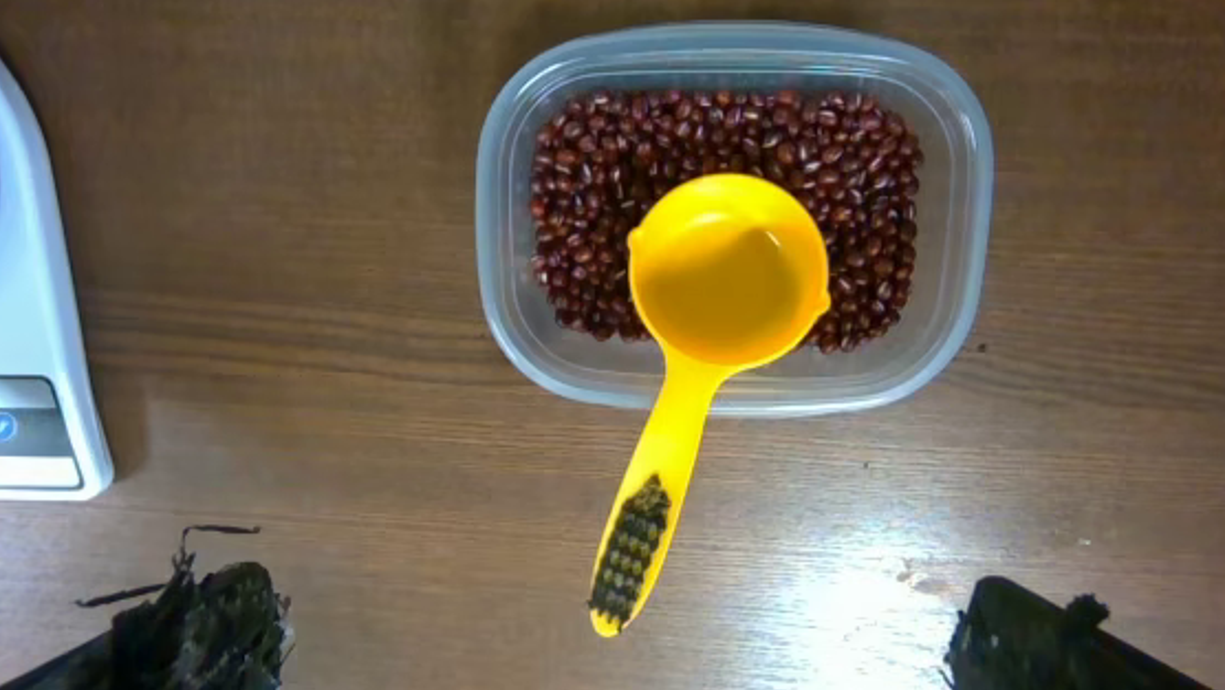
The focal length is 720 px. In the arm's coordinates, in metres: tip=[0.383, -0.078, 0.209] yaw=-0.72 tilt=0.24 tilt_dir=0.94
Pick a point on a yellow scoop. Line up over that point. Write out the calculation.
Yellow scoop: at (725, 270)
Where the gripper would land: (640, 342)
Offset right in the picture ≈ 0.029 m
Offset up in the picture ≈ 0.031 m
Picture right, in the arm's axes = (cos(yaw), sin(yaw)) = (cos(-0.72), sin(-0.72)) = (0.752, -0.659)
Picture up, in the arm's axes = (-sin(yaw), cos(yaw)) = (0.659, 0.752)
Move = offset right × picture right + offset up × picture up = 0.029 × (0.752, -0.659) + 0.031 × (0.659, 0.752) = (0.042, 0.004) m
Target = tip + move = (0.383, -0.078) + (0.042, 0.004) = (0.425, -0.074) m
Distance to move = √(0.042² + 0.004²) = 0.042 m
Already lined up (within 0.02 m)? 0.042 ≥ 0.02, so no
